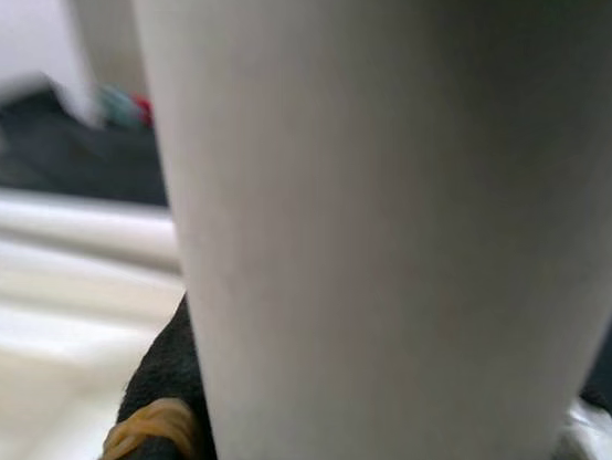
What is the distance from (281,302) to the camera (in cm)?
5.5

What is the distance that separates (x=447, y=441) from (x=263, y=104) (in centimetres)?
5.1

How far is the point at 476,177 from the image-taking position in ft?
0.156

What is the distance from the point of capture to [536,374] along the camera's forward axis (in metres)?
0.059

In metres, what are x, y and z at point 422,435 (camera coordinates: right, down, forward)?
(0.016, 0.028, 0.061)

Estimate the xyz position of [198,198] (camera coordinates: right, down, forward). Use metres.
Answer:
(-0.013, -0.004, 0.056)

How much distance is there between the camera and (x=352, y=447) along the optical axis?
2.44 inches

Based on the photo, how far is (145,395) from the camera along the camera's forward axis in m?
0.066

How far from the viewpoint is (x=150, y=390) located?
0.067 meters

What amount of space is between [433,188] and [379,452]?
3.8cm

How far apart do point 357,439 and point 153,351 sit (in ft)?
0.119

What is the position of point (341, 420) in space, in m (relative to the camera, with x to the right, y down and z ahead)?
(0.005, 0.026, 0.060)

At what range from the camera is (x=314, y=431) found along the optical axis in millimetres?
62

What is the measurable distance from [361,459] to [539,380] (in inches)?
1.04

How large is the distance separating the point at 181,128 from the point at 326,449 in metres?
0.047

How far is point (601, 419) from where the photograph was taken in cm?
6.8

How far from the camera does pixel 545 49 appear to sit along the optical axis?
0.045 meters
